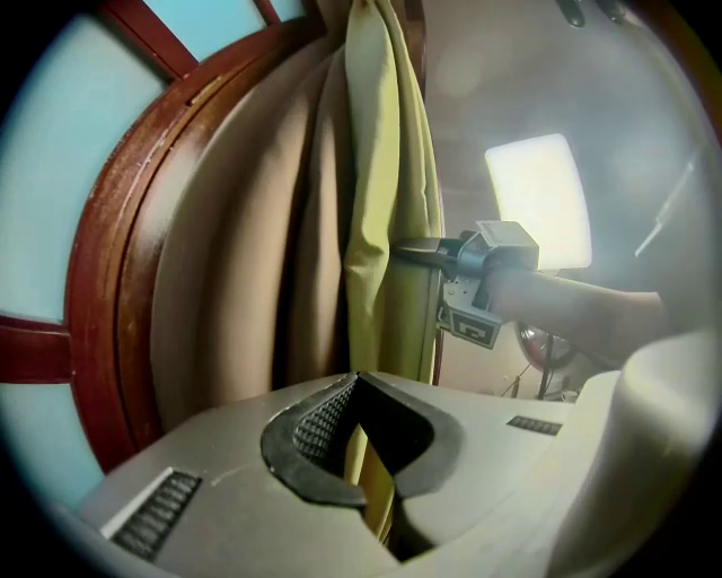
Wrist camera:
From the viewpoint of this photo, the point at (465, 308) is 5.5in away.
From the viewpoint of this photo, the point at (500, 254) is 5.4in away.
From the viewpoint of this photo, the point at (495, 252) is 5.5in away.
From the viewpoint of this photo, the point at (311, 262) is 4.8in away.
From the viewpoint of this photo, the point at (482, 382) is 30.5in away.
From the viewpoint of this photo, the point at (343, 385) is 3.6in away.
